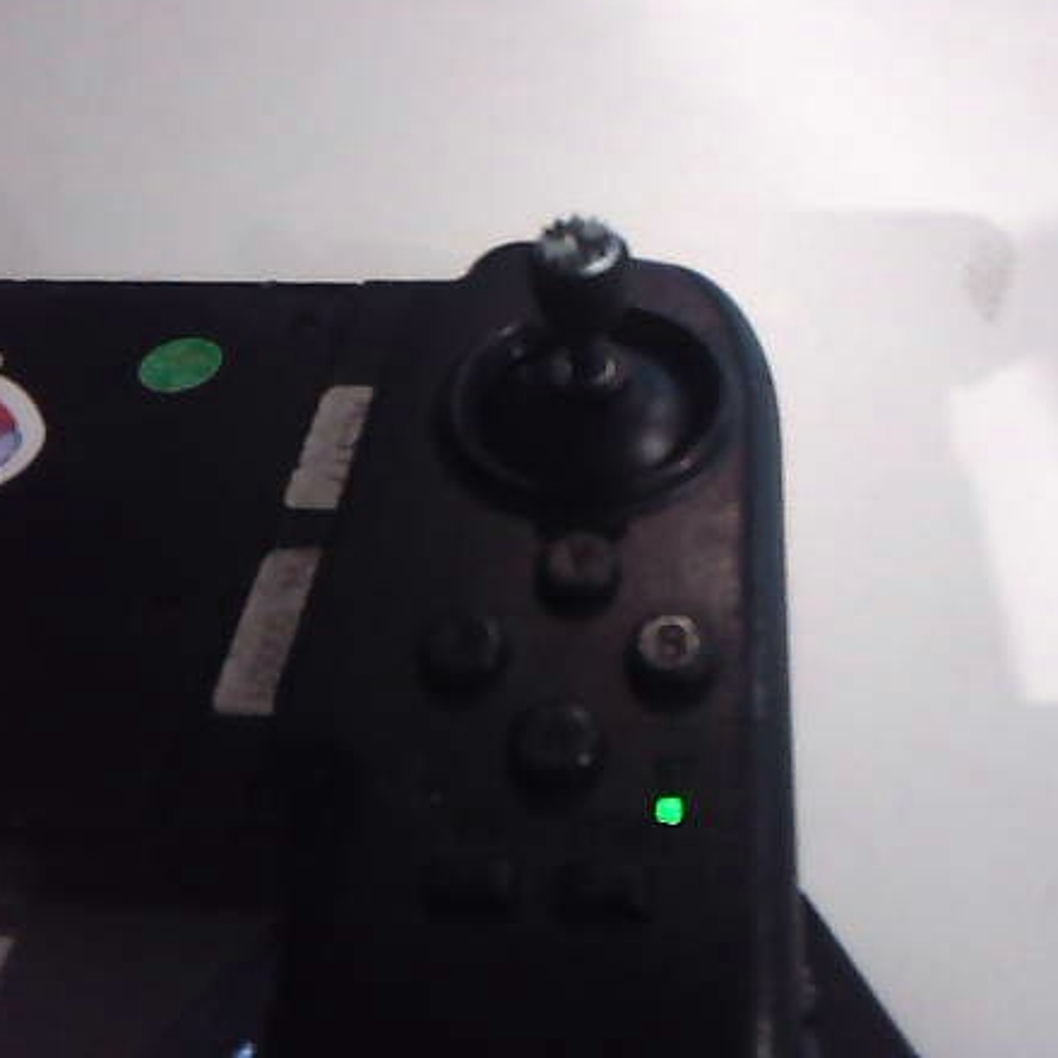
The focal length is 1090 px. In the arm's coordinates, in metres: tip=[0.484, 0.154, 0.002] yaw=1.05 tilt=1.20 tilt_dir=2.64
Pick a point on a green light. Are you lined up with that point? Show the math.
Green light: at (664, 811)
Where the gripper would land if it went straight down: (553, 903)
Offset right in the picture ≈ 0.010 m
Offset up in the picture ≈ 0.003 m
Picture right, in the arm's axes = (cos(yaw), sin(yaw)) = (cos(1.05), sin(1.05)) = (0.498, 0.867)
Picture up, in the arm's axes = (-sin(yaw), cos(yaw)) = (-0.867, 0.498)
Move = offset right × picture right + offset up × picture up = 0.010 × (0.498, 0.867) + 0.003 × (-0.867, 0.498) = (0.002, 0.010) m
New position = tip + move = (0.484, 0.154) + (0.002, 0.010) = (0.486, 0.164) m
Distance to move = √(0.002² + 0.010²) = 0.010 m
Lined up (within 0.02 m)? 0.010 < 0.02, so yes
